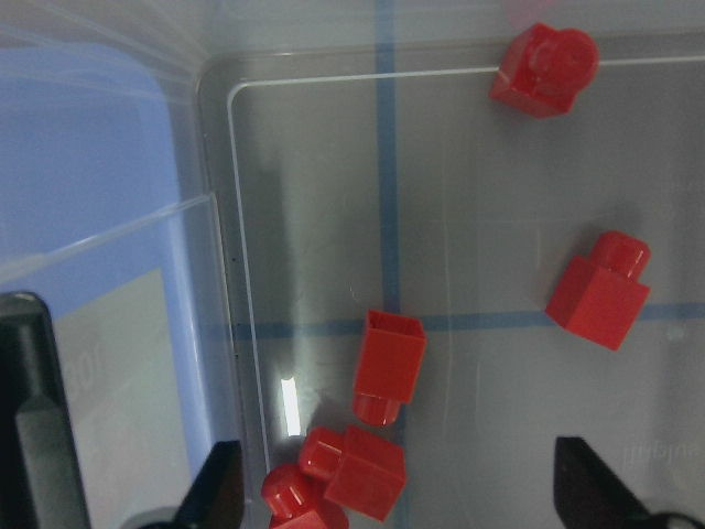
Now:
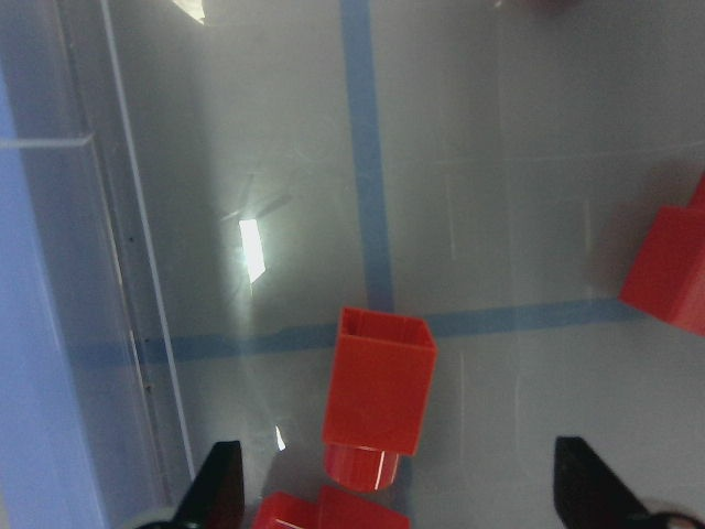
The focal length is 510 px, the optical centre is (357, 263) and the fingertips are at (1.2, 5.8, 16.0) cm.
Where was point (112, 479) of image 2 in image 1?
[217, 413]
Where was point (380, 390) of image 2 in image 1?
[390, 361]
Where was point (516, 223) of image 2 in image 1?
[482, 260]
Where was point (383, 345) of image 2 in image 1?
[393, 334]
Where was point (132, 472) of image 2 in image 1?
[225, 410]
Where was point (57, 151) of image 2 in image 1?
[197, 206]
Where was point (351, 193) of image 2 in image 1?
[377, 237]
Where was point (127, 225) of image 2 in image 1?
[231, 250]
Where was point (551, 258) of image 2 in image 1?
[503, 283]
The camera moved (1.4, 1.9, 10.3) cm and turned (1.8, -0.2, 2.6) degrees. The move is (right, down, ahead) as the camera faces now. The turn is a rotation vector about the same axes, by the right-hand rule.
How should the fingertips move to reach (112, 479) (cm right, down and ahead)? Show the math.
Match in image 1: (217, 413)
Lens distortion: small
Without the rotation = (217, 413) rotated by (-1.8, 0.2, -2.6) degrees = (225, 437)
Parallax in x = 225 - 112 = 113 px
Pixels from centre = 225 - 357 = -132 px
Depth = (focal length · move right - pixels from centre · move ahead) / parallax = (510 · 1.4 - (-132) · 10.3) / 113 = (714 - (-1359.6)) / 113 = 2073.6 / 113 = 18.4 cm
Right of the camera = (x - centre x) · depth / focal length = (112 - 357) · 18.4 / 510 = -8.8 cm
Down from the camera = (y - centre y) · depth / focal length = (479 - 263) · 18.4 / 510 = 7.8 cm
From the fingertips = (right, down, depth) - fingertips = (-8.8, 7.8, 18.4) - (1.2, 5.8, 16.0) = (-10.0, 2.0, 2.4) cm
Between the fingers? no
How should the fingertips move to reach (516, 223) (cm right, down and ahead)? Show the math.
Match in image 1: (482, 260)
Lens distortion: small
Without the rotation = (482, 260) rotated by (-1.8, 0.2, -2.6) degrees = (484, 270)
Parallax in y = 270 - 223 = 47 px
Pixels from centre = 270 - 263 = 7 px
Depth = (focal length · move down - pixels from centre · move ahead) / parallax = (510 · 1.9 - 7 · 10.3) / 47 = (969 - 72.1) / 47 = 896.9 / 47 = 19.1 cm
Right of the camera = (x - centre x) · depth / focal length = (516 - 357) · 19.1 / 510 = 6.0 cm
Down from the camera = (y - centre y) · depth / focal length = (223 - 263) · 19.1 / 510 = -1.5 cm
From the fingertips = (right, down, depth) - fingertips = (6.0, -1.5, 19.1) - (1.2, 5.8, 16.0) = (4.8, -7.3, 3.1) cm
Between the fingers? no
